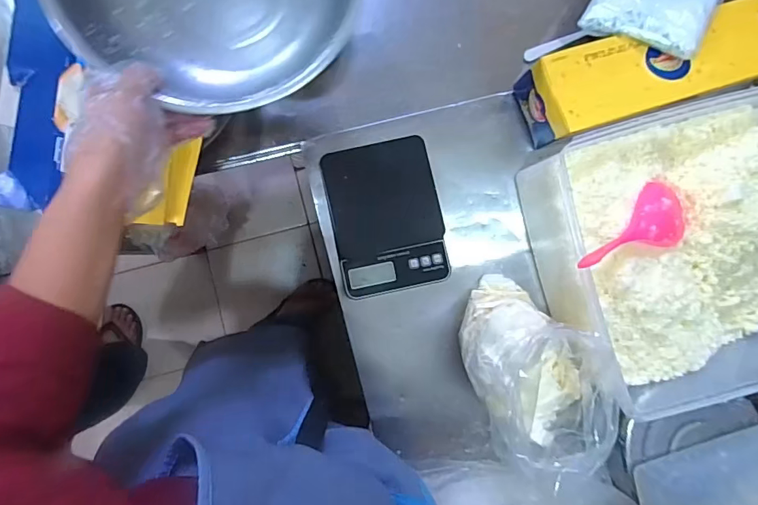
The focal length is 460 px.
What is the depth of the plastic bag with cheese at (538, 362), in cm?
48.0
